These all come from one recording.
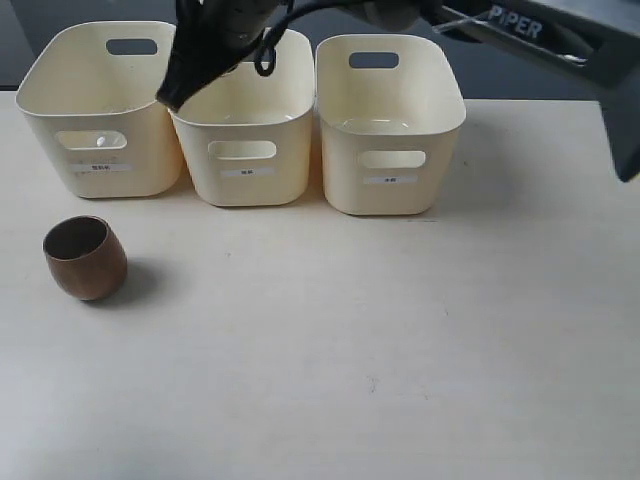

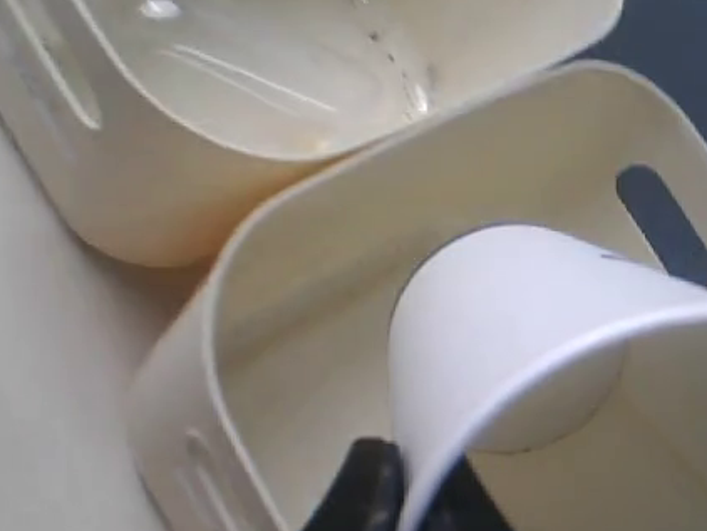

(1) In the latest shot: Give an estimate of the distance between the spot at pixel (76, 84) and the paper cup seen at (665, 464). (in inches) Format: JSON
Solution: {"result_in": 8.9}
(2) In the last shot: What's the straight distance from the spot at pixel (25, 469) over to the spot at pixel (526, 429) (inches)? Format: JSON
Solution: {"result_in": 8.5}
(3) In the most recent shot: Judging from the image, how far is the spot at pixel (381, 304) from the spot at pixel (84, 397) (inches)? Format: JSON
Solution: {"result_in": 5.7}
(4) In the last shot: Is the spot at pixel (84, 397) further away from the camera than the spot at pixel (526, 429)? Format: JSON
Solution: {"result": true}
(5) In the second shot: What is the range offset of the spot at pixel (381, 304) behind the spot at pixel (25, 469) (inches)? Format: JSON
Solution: {"result_in": 3.5}
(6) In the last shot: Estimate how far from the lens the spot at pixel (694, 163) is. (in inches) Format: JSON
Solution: {"result_in": 14.3}
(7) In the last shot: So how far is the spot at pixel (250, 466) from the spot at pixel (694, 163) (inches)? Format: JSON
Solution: {"result_in": 9.9}
